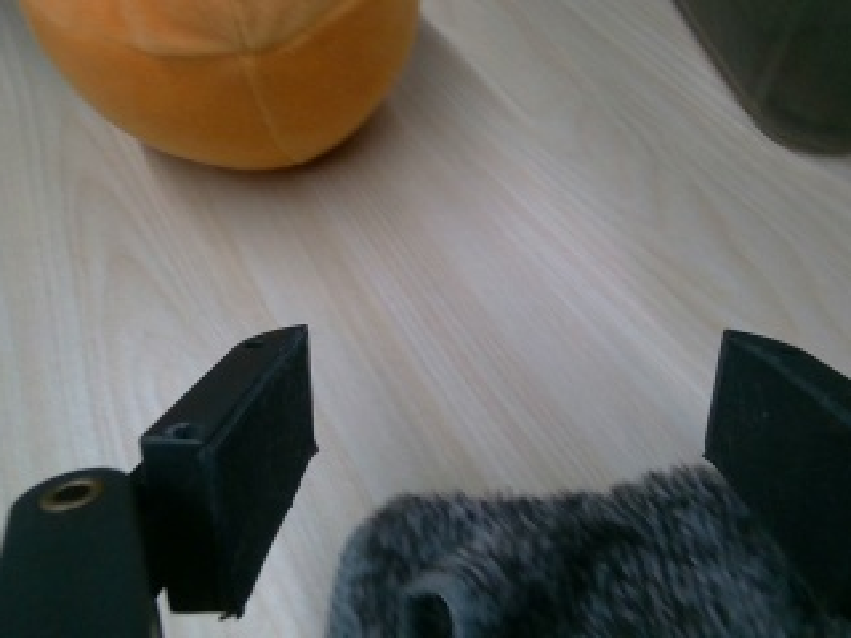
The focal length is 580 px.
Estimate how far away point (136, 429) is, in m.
0.163
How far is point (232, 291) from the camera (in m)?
0.187
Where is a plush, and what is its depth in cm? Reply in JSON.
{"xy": [240, 83], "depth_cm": 15.8}
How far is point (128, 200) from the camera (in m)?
0.209
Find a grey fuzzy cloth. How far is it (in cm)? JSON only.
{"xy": [647, 559], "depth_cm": 11.9}
